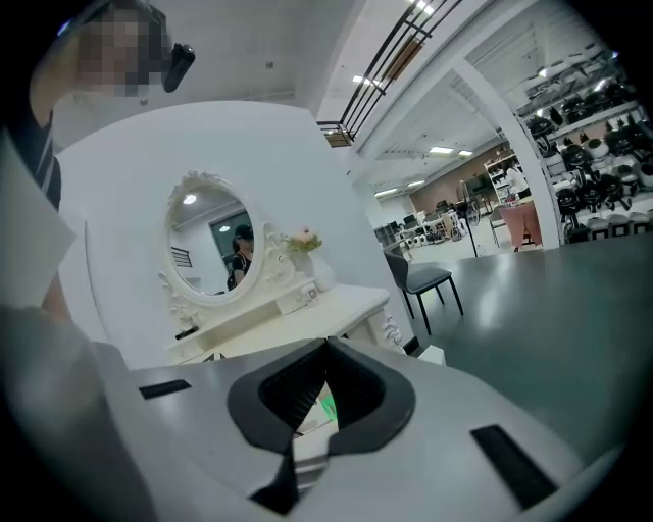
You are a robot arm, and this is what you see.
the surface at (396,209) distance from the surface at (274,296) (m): 5.057
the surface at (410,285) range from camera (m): 1.064
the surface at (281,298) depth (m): 0.583
